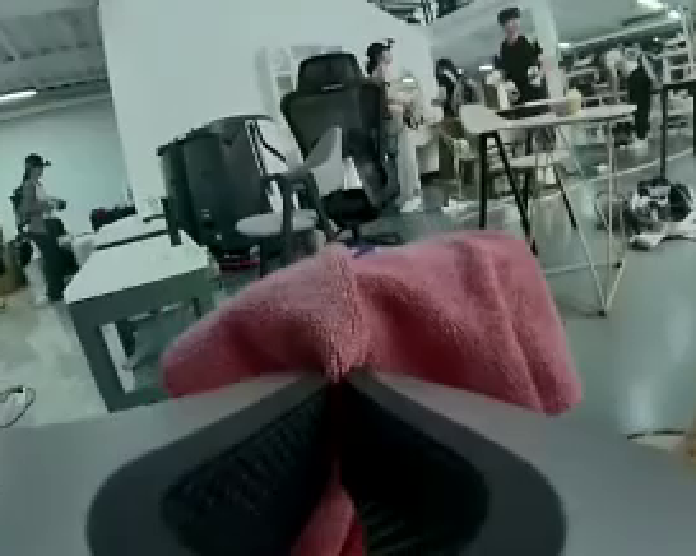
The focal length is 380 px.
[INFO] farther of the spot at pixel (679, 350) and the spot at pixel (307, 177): the spot at pixel (307, 177)
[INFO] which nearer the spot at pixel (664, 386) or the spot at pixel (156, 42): the spot at pixel (664, 386)
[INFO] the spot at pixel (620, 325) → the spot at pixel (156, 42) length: 3.57 m
